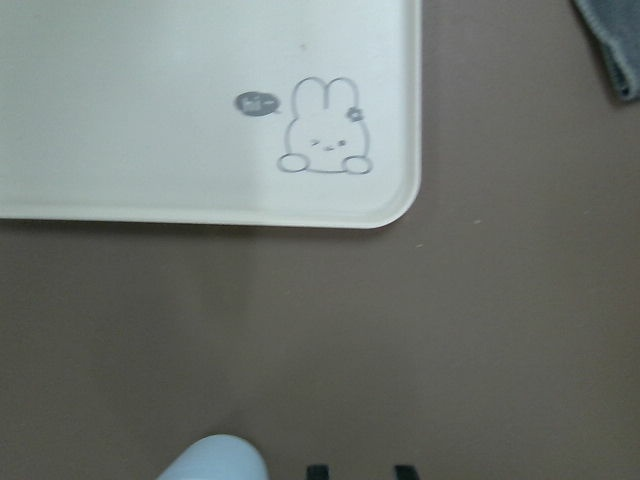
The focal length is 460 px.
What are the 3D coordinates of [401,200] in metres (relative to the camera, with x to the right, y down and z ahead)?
(0.052, -0.024, 0.297)

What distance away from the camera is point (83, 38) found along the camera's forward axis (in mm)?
295

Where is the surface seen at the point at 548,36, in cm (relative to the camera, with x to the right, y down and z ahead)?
(15.3, -13.6, 31.1)

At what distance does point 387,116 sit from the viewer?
0.993ft

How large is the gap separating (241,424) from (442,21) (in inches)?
11.57

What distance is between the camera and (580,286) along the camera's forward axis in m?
0.31

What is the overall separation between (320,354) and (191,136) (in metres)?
0.16

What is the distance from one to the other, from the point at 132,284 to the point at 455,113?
9.32 inches

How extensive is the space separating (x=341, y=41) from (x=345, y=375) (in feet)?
0.71

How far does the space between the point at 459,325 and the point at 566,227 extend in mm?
97

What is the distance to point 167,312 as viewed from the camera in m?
0.29

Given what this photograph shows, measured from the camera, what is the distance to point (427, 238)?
0.30 meters

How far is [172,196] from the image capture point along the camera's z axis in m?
0.29

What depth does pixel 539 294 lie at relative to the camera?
30.5cm

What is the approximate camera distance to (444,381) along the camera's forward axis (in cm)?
30.0

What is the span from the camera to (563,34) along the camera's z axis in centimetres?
31.1

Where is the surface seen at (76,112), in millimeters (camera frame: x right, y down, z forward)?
(-155, -80, 293)

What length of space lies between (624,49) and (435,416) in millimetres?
271
